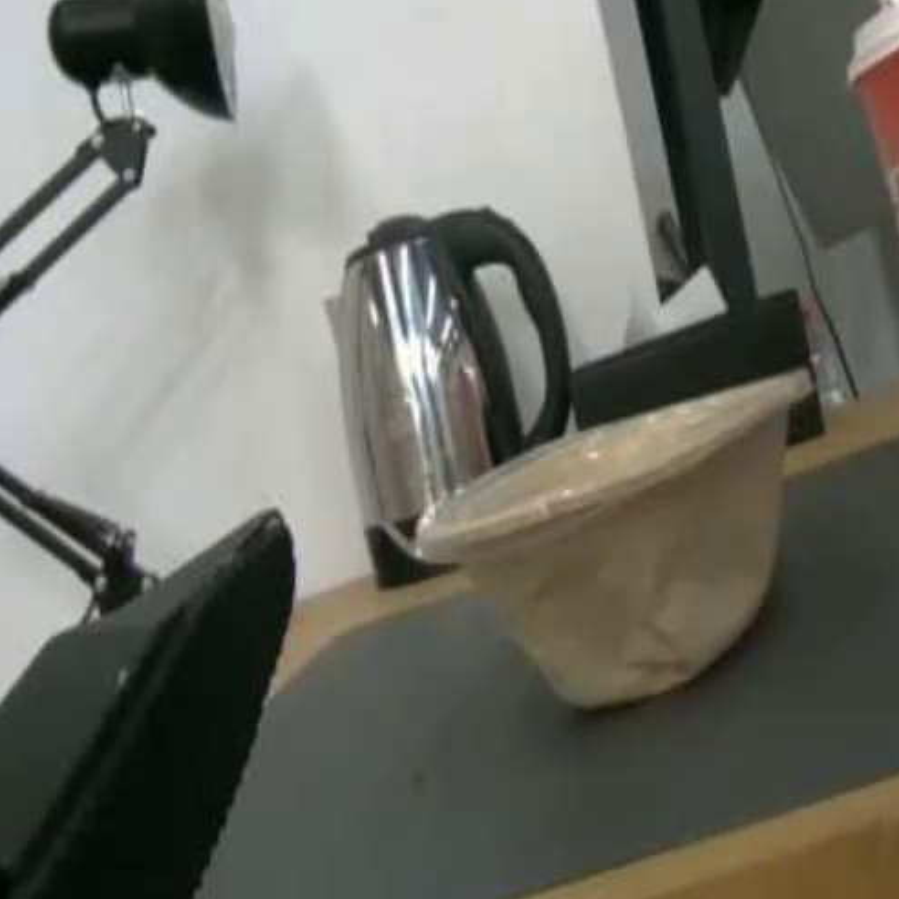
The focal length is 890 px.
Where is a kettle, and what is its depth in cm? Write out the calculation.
Location: (428, 395)
Edges: (343, 410), (569, 374)
Apparent size = √((569 - 343)² + (410 - 374)²) = 229 px
Real size ≈ 19.8 cm
Depth = focal length × real size / apparent size = 890 × 19.8 / 229 = 77.0 cm
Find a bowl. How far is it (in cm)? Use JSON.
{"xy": [622, 547], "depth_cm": 28.4}
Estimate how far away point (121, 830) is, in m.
0.082
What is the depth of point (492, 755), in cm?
32.7
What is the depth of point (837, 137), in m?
1.944
